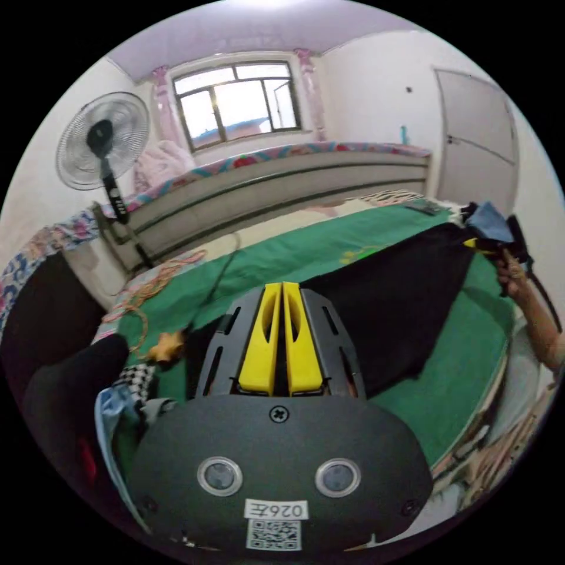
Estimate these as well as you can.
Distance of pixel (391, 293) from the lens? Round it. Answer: 15 inches
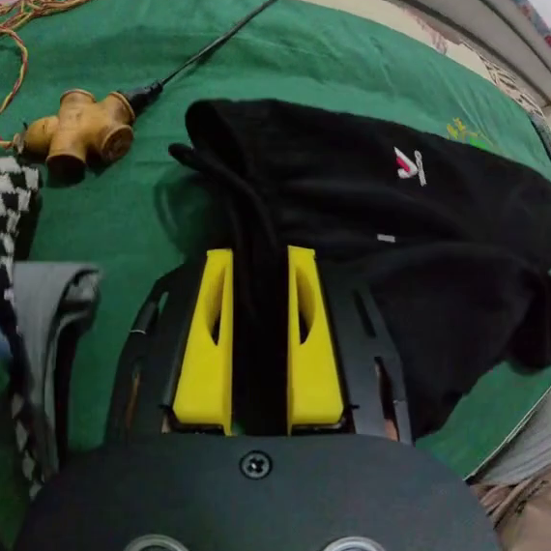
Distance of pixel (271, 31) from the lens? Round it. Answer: 12 inches
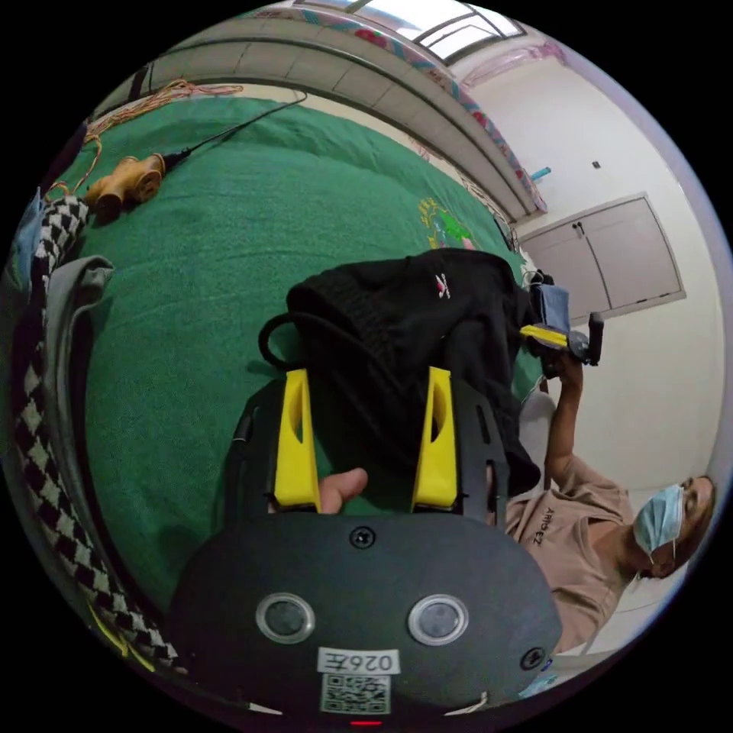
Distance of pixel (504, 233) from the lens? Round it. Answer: 33 inches
